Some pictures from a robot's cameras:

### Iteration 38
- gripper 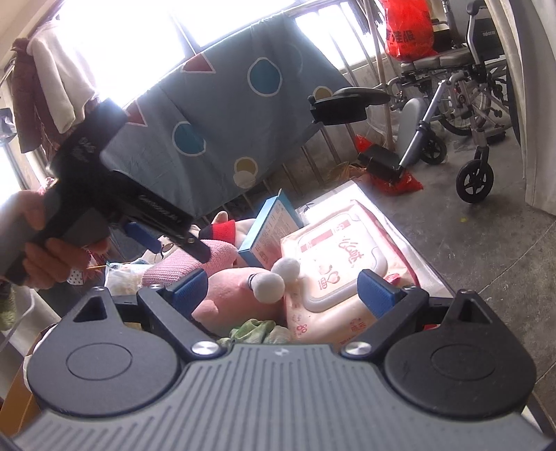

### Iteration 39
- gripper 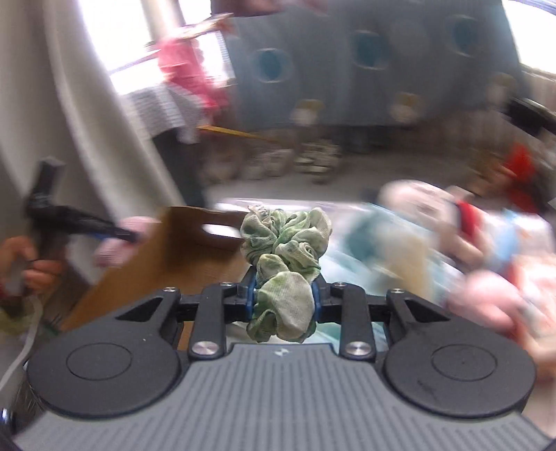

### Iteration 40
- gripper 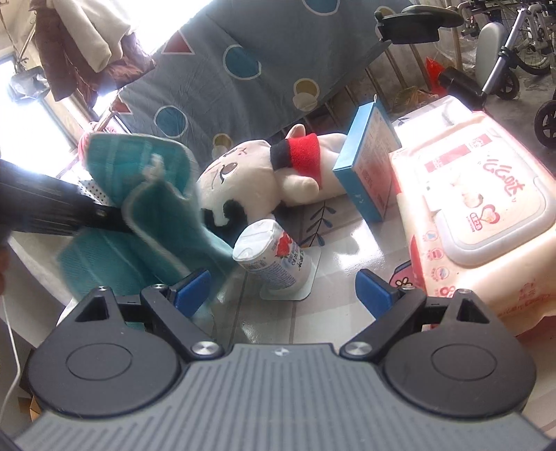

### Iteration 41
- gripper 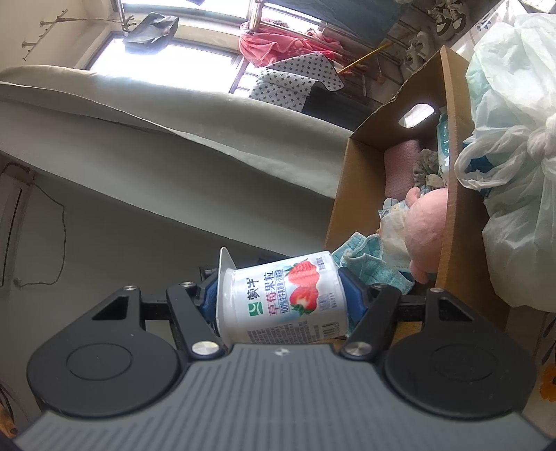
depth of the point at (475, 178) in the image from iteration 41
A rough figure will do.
It's about 15 centimeters away.

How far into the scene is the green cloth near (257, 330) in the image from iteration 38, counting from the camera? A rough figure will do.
17 centimeters.

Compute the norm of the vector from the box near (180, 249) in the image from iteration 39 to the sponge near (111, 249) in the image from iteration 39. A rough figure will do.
Straight line: 26 centimeters.

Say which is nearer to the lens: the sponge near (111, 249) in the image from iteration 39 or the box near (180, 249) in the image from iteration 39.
That would be the sponge.

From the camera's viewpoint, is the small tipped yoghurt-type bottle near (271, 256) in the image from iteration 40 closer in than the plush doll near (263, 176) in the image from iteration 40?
Yep

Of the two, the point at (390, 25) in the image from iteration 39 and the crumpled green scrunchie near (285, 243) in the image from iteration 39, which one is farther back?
The point at (390, 25) in the image from iteration 39, it's more distant.

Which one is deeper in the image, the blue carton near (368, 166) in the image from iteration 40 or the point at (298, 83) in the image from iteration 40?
The point at (298, 83) in the image from iteration 40 lies farther out.

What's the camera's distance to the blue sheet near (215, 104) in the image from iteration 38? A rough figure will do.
124 centimeters, roughly.

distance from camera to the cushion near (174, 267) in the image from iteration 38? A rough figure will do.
25 centimeters or so.

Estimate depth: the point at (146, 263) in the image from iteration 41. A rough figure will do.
Maybe 134 centimeters.

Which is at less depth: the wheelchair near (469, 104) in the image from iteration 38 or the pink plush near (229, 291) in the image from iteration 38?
The pink plush is nearer.

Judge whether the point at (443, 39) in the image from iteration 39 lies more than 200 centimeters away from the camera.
Nope

